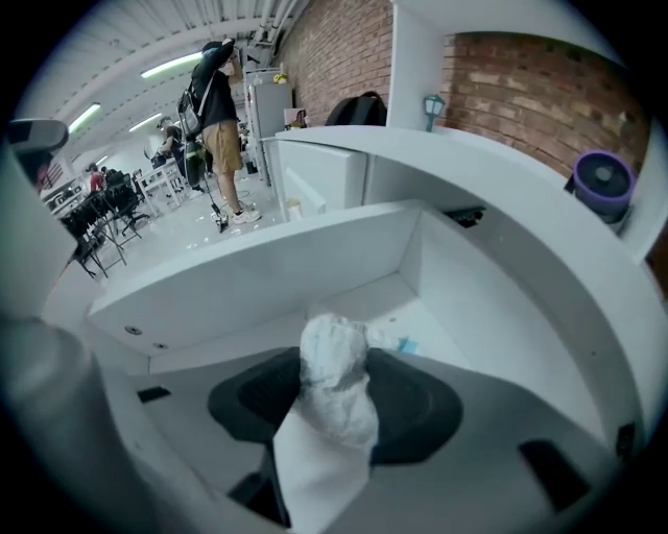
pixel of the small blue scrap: (407, 344)
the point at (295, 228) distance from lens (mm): 87
